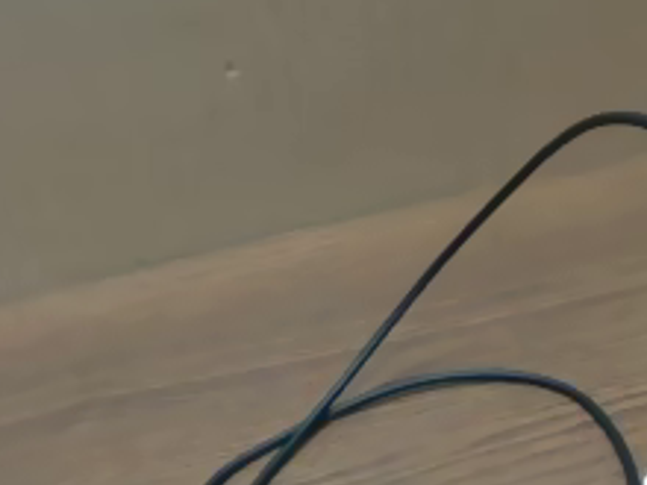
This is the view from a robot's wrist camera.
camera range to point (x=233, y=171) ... 62.6 centimetres
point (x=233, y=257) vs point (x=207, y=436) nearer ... point (x=207, y=436)
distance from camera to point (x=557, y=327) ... 47.5 centimetres
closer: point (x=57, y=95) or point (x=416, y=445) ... point (x=416, y=445)
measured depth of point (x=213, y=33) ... 59.1 centimetres
